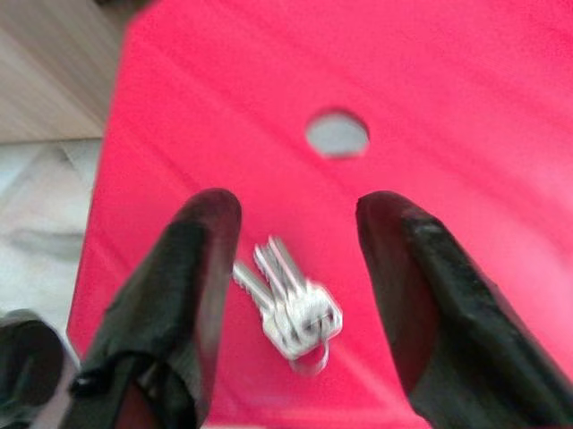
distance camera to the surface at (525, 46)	17.1 cm
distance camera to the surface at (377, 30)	19.2 cm
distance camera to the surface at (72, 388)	5.7 cm
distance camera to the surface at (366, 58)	18.9 cm
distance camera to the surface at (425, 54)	18.1 cm
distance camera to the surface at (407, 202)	8.3 cm
